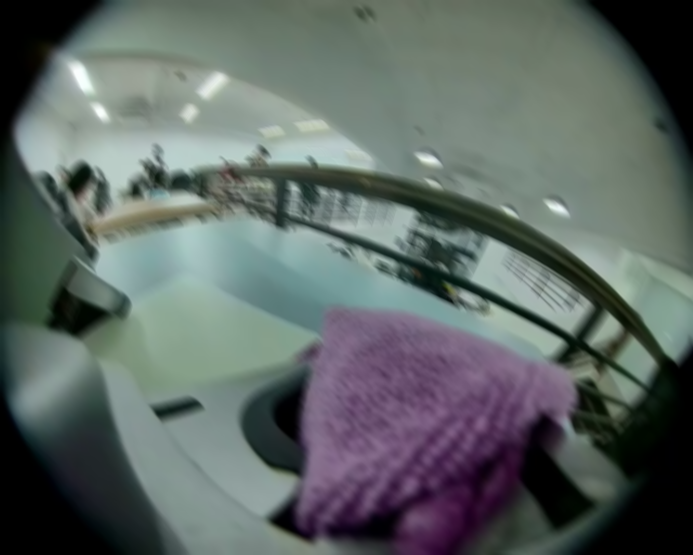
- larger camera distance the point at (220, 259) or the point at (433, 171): The point at (433, 171)
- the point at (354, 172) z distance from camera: 50 cm
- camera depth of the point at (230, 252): 36 cm
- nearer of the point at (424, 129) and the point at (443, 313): The point at (443, 313)
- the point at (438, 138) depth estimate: 299 cm
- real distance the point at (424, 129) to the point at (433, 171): 203 cm
